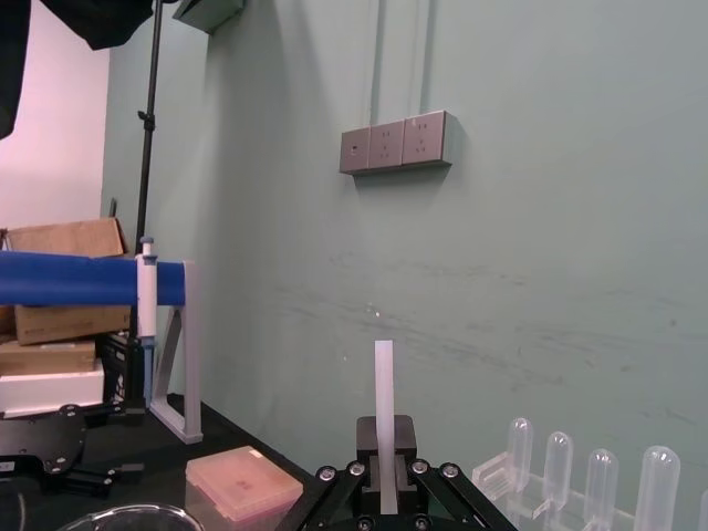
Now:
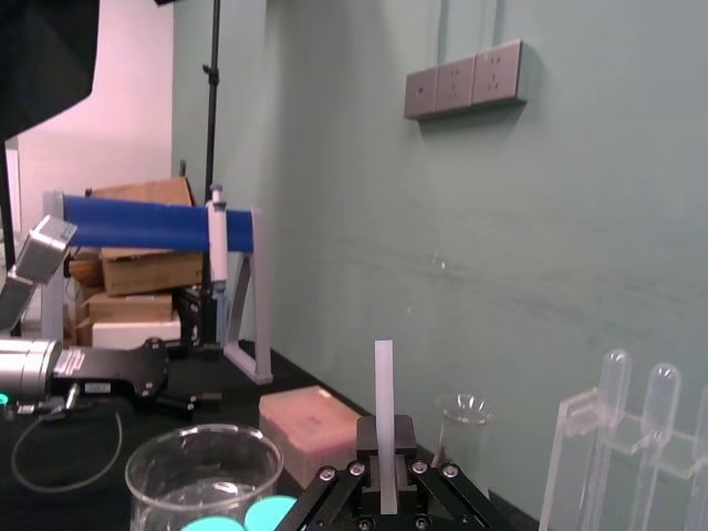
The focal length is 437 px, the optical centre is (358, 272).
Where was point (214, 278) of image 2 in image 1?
[141, 333]
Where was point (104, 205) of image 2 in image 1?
[19, 257]
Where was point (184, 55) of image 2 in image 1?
[119, 95]
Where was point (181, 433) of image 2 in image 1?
[95, 517]
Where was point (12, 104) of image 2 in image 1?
out of view
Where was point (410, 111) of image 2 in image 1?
[345, 166]
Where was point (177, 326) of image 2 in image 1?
[100, 376]
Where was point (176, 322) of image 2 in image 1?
[99, 372]
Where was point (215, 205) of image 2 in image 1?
[145, 258]
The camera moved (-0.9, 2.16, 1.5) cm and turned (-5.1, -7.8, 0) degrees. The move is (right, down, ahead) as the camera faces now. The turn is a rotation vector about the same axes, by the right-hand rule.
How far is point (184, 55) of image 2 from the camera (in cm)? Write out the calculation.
In image 1: (119, 95)
Lens distortion: small
With the camera's turn undone = (119, 95) rotated by (5.1, 7.8, 0) degrees = (184, 61)
Disparity in y = 61 - 55 = 6 px, too small to triangulate
Depth by eye ≈ 243.0 cm
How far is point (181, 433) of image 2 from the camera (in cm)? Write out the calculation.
In image 1: (95, 517)
Lens distortion: small
With the camera's turn undone = (95, 517) rotated by (5.1, 7.8, 0) degrees = (179, 454)
Disparity in y = 454 - 433 = 21 px
Pixels from centre = 454 - 272 = 182 px
Depth = (focal length * move down - pixels from centre * move ahead) / disparity = (437 * 2.16 - 182 * 1.5) / 21 = (943.92 - 273) / 21 = 670.92 / 21 = 31.9 cm
